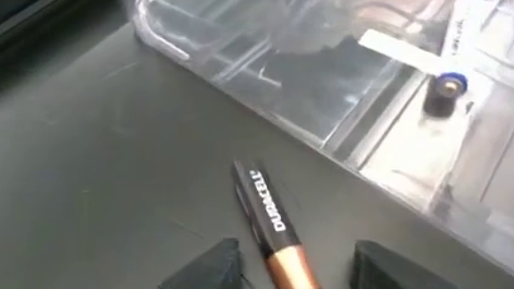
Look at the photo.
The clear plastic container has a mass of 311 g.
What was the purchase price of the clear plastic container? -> The photo cannot tell.
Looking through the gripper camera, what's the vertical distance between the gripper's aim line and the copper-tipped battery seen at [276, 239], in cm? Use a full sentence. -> Looking through the wrist camera, the vertical separation between the gripper's forward line and the copper-tipped battery seen at [276, 239] is 0.6 cm up.
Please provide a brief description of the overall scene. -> A black and copper-coloured Duracell battery lies on a dark surface, with two dark gripper tips visible at the bottom edge. Behind it is a clear plastic container with compartments, and a mostly white object with blue and black parts is at the upper right.
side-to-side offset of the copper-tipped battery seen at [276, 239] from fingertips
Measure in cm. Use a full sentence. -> The sideways correction needed to align the end effector with the copper-tipped battery seen at [276, 239] is 0.6 cm left.
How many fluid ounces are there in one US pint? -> There are 16 US fluid ounces in one US pint.
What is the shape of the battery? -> Cylindrical.
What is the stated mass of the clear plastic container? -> The stated mass of the clear plastic container is 311 g.
